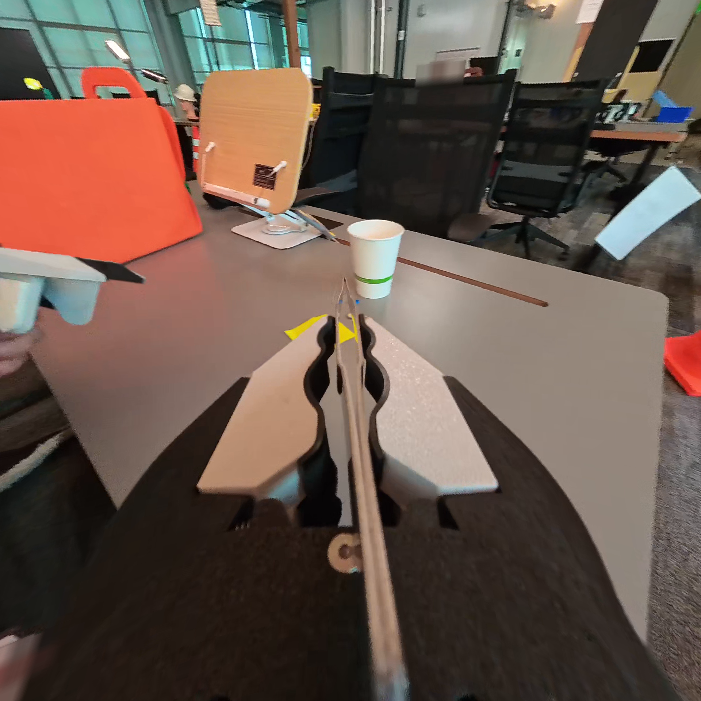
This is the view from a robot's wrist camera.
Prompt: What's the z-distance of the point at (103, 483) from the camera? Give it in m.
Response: 0.27 m

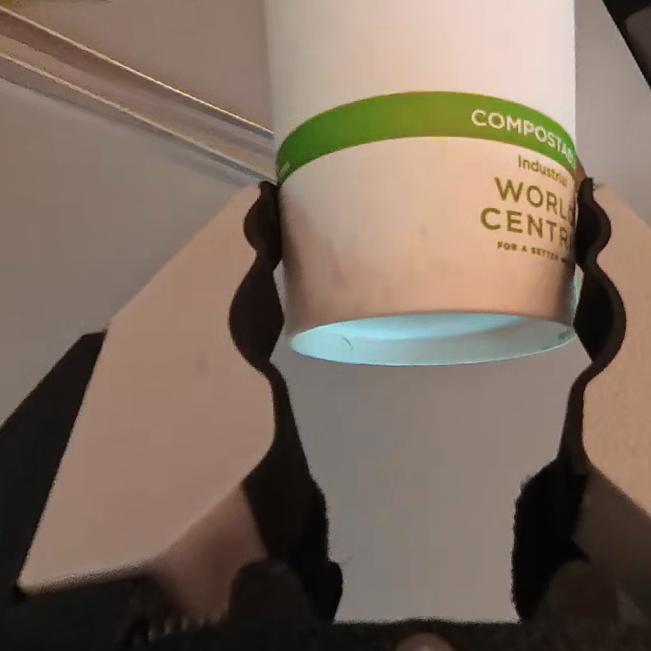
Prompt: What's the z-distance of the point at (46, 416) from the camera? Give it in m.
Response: 0.09 m

